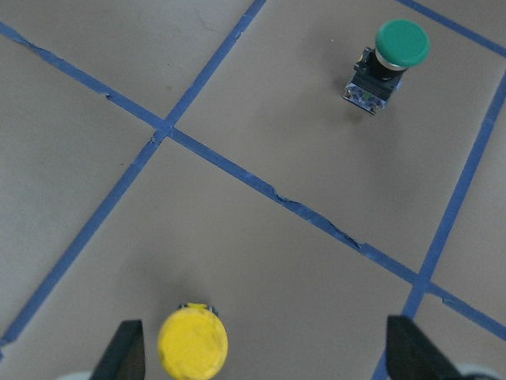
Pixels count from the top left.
[request] How far should the end effector advance along its axis to be level with the yellow cap? Round it.
[reply] 8 centimeters
[request] Gripper needs to go left or right to reach the yellow cap?
[reply] left
